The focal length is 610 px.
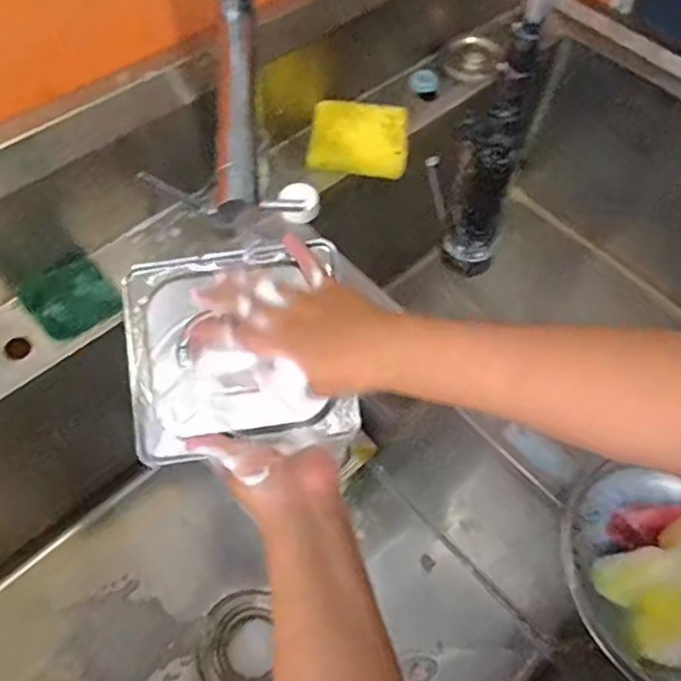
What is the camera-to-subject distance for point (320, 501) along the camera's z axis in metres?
0.42

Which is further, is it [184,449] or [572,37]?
[572,37]

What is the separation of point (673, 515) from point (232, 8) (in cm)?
50.1

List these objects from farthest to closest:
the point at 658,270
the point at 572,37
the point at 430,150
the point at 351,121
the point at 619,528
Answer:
the point at 430,150 → the point at 658,270 → the point at 572,37 → the point at 351,121 → the point at 619,528

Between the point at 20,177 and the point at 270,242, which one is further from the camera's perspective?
the point at 20,177

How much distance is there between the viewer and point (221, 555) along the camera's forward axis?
2.527ft

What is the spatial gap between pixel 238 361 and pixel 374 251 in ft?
2.18

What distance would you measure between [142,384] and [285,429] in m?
0.12

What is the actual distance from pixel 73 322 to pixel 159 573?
33.1 cm

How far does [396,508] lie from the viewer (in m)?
0.78

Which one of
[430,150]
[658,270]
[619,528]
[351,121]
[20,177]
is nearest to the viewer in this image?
[619,528]

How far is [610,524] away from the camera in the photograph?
1.525 ft

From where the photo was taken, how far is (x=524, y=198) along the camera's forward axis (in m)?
1.03

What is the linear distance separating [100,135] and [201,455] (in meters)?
0.33

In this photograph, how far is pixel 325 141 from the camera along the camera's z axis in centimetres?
67.7

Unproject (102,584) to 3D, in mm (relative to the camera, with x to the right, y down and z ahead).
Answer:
(-275, 281, 729)

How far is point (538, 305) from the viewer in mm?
1099

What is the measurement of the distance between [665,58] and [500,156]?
0.29 m

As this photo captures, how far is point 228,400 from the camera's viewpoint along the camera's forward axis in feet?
1.60

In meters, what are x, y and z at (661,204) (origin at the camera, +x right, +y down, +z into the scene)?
(0.469, -0.199, 0.880)

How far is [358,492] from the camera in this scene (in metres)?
0.79

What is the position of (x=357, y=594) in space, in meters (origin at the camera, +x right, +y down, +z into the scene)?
(0.011, 0.154, 0.381)

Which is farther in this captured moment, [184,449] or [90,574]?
[90,574]
